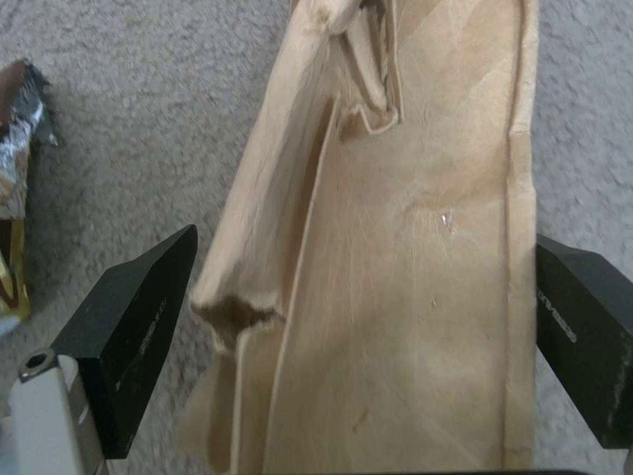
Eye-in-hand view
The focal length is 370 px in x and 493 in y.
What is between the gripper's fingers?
A brown paper bag
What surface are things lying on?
They are lying on a grey carpet.
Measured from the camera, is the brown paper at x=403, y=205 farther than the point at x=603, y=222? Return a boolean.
False
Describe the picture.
A crumpled brown paper bag lies on grey carpet between two black gripper fingers, with a shiny foil wrapper at the left edge.
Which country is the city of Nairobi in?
Nairobi is in Kenya.
